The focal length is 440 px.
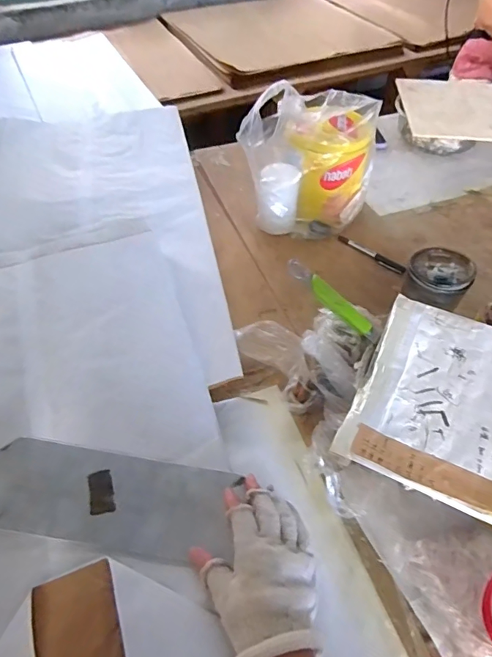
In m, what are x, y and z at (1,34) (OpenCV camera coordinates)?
(-0.878, -1.057, 1.598)

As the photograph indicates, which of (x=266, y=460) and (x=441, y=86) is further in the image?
(x=441, y=86)

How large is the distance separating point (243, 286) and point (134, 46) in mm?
1280

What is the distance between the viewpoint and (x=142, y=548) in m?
0.465

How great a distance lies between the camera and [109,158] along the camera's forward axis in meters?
0.834

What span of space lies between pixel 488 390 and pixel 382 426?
0.134m

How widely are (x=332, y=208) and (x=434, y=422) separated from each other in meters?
0.445

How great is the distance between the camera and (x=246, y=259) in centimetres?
76.7

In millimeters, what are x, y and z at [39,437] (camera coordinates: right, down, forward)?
(-236, 125, 509)

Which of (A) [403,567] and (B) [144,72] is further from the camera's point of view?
(B) [144,72]

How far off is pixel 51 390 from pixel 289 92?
0.566 meters

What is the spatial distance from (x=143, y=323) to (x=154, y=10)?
1738mm

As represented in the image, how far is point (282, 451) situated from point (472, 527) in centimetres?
21.3

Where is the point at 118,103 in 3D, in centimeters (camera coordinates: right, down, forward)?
(-37.4, -65.7, 130.2)

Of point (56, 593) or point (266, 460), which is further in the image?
point (266, 460)

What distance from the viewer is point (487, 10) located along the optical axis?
3.638 ft

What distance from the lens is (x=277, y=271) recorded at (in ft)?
2.441

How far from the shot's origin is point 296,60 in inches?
61.95

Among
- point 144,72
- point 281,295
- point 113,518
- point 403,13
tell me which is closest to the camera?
point 113,518

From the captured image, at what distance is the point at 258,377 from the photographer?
61.5cm

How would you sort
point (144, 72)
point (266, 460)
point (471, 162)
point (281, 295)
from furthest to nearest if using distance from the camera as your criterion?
point (144, 72)
point (471, 162)
point (281, 295)
point (266, 460)

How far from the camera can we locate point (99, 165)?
0.816 meters

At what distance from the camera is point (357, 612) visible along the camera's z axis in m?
0.440
